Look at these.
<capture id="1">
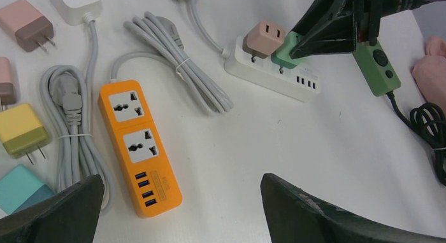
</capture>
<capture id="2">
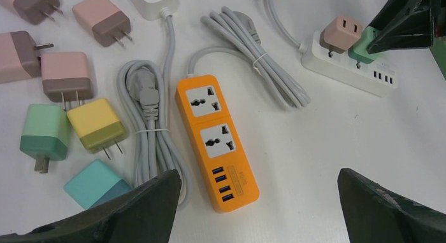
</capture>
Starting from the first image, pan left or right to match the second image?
left

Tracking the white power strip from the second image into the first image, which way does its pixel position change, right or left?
left

